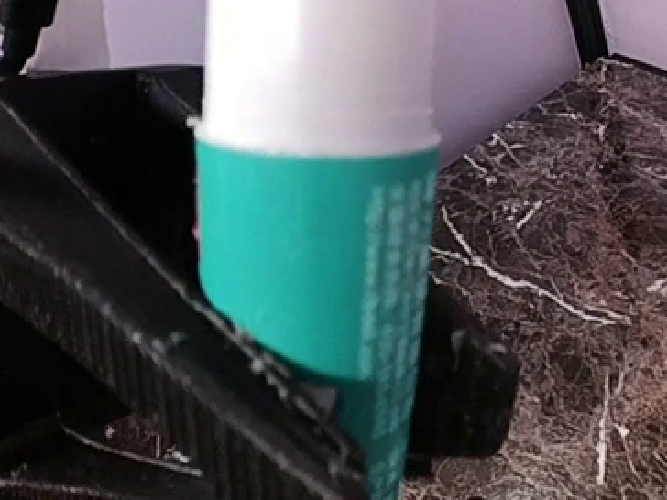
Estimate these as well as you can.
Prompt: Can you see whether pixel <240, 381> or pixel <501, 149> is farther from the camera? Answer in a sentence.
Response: Comparing pixel <501, 149> and pixel <240, 381>, the more distant object is pixel <501, 149>.

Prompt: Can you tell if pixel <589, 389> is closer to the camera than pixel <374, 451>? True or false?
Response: false

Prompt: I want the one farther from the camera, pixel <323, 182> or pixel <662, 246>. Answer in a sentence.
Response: For pixel <323, 182> versus pixel <662, 246>, the deeper object is pixel <662, 246>.

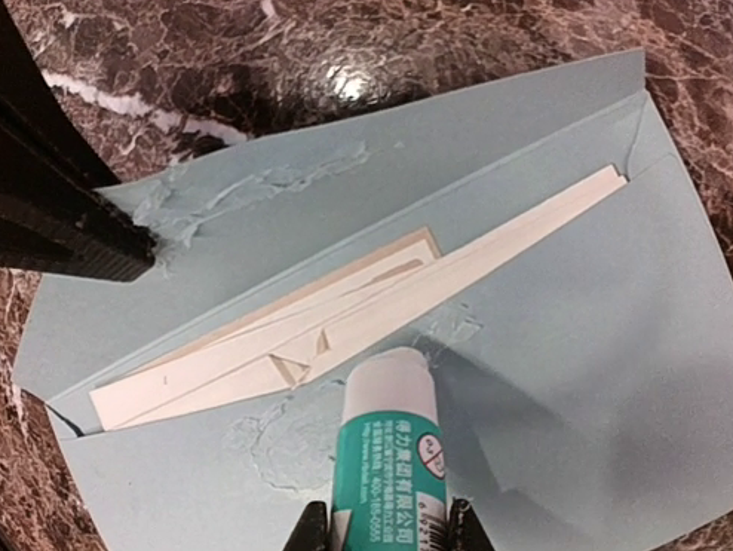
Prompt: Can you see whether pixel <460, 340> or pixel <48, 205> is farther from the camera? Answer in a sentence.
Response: Comparing pixel <48, 205> and pixel <460, 340>, the more distant object is pixel <460, 340>.

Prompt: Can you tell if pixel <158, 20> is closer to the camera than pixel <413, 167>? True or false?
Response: false

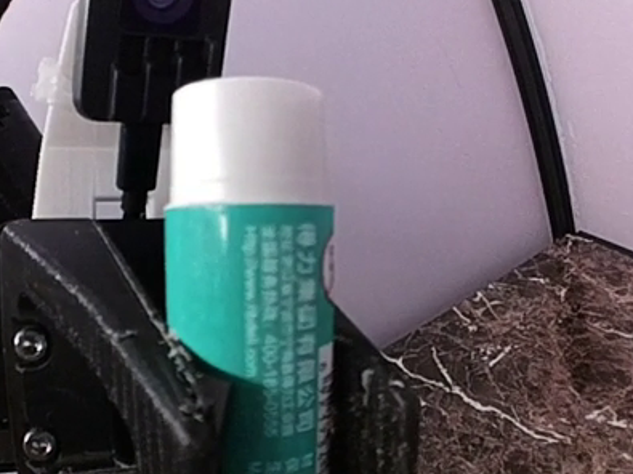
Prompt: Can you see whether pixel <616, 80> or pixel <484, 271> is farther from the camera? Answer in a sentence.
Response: Comparing pixel <484, 271> and pixel <616, 80>, the more distant object is pixel <484, 271>.

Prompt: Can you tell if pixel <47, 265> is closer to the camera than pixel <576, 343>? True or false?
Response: true

